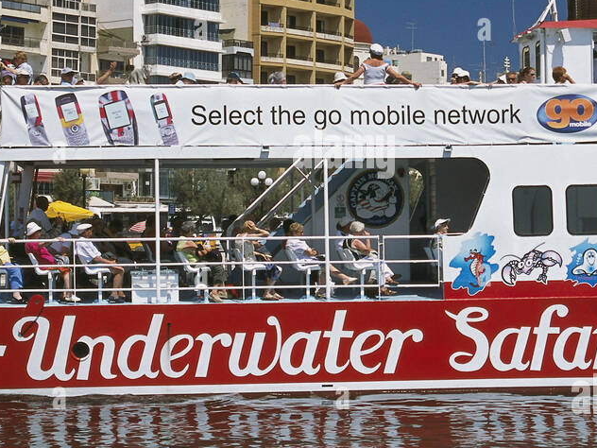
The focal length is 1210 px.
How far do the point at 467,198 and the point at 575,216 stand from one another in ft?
6.56

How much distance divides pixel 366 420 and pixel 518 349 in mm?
2268

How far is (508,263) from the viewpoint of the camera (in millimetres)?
15937

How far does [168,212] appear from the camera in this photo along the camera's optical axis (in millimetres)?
19577

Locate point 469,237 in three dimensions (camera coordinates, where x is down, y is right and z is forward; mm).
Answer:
(183, 2272, 16027)

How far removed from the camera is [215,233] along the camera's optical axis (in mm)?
17910

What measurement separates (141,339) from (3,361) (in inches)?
70.0

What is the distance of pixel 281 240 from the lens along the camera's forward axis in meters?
16.8

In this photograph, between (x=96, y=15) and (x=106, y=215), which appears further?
(x=96, y=15)

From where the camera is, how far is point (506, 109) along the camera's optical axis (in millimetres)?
16297

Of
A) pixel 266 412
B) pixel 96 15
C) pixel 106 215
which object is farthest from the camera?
pixel 96 15

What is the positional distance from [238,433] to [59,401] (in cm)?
295

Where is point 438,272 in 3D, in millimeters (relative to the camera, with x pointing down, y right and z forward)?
(656, 1892, 16239)

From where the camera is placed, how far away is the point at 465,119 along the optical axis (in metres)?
16.3

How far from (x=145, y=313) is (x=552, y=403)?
5.38 m

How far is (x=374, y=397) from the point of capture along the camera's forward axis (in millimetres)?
15995

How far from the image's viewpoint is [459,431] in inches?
557

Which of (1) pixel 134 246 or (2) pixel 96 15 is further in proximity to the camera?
(2) pixel 96 15

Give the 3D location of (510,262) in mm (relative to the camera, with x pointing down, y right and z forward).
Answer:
(508, 2812, 15936)

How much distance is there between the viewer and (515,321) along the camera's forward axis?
51.0 ft

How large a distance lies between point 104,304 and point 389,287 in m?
3.67

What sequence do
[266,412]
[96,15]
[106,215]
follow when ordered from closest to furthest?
[266,412]
[106,215]
[96,15]

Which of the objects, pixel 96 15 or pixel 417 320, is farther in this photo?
pixel 96 15
